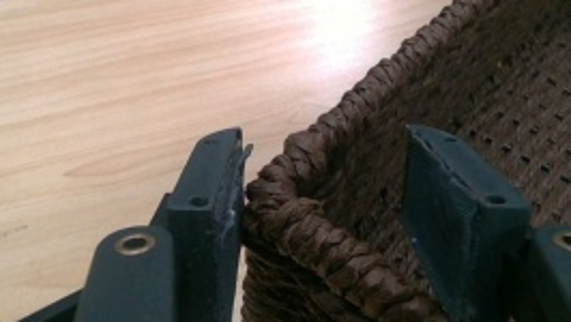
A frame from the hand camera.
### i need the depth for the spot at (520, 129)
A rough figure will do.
The spot at (520, 129) has a depth from the camera of 0.27 m.

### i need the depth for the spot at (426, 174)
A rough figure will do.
The spot at (426, 174) has a depth from the camera of 0.09 m.

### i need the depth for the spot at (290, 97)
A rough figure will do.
The spot at (290, 97) has a depth from the camera of 0.29 m.

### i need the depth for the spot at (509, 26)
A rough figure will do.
The spot at (509, 26) has a depth from the camera of 0.26 m.

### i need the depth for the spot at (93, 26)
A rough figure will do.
The spot at (93, 26) has a depth from the camera of 0.32 m.

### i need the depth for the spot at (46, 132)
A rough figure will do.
The spot at (46, 132) has a depth from the camera of 0.25 m.

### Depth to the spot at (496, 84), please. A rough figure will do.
In camera coordinates, the spot at (496, 84) has a depth of 0.29 m.

